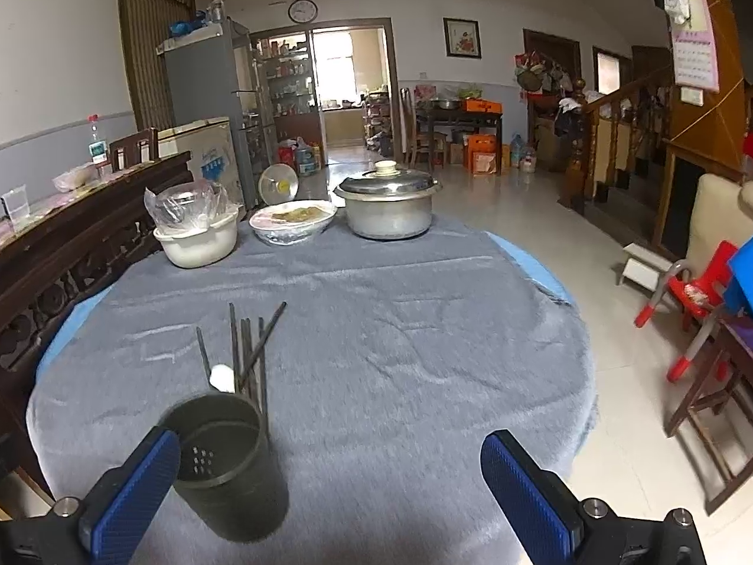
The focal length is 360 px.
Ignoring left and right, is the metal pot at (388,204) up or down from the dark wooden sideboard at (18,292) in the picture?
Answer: Up
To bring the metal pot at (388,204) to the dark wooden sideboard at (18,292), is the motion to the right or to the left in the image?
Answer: Left
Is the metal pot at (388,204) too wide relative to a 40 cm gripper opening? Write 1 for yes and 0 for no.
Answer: 0
